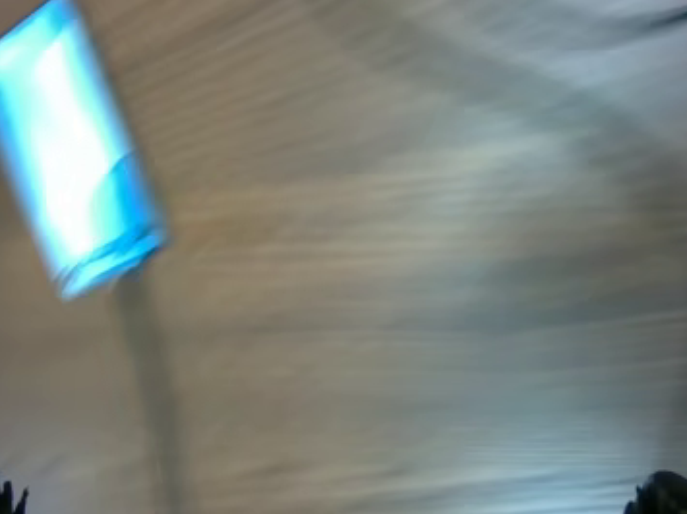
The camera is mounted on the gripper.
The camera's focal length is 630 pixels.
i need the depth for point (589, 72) Approximately 27.6 cm
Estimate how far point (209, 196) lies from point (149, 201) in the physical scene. Approximately 4.2 cm
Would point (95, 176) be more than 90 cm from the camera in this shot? No
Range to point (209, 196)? Approximately 35.4 cm
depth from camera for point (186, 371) Approximately 38.1 cm
